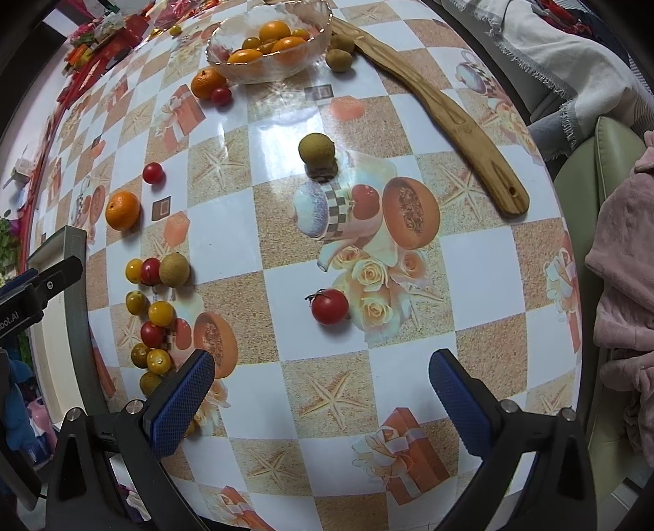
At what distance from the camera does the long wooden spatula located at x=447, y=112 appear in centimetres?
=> 16.2 cm
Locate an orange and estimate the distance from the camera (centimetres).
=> x=122, y=211, 17.5 cm
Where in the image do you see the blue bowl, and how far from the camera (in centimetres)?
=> I don't see a blue bowl.
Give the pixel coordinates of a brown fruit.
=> x=316, y=149
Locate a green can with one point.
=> I can't find the green can in this picture.
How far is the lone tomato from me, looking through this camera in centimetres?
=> 15.2 cm
